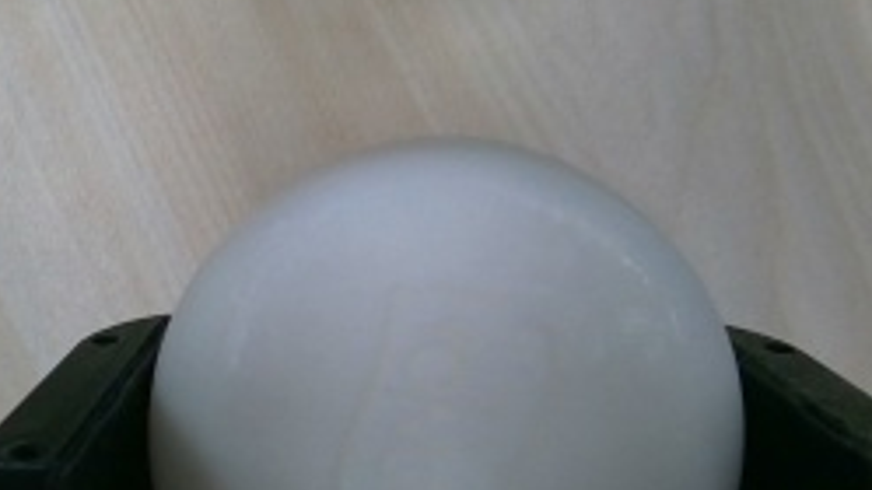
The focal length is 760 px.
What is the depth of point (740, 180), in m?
0.152
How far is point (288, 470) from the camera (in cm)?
7.2
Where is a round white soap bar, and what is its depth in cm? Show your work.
Pixel: (450, 390)
Endpoints: (152, 432), (740, 432)
Apparent span = 740 - 152 = 588 px
True span ≈ 5.9 cm
Depth = focal length · true span / apparent span = 760 · 5.9 / 588 = 7.6 cm
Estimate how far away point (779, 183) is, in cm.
15.2
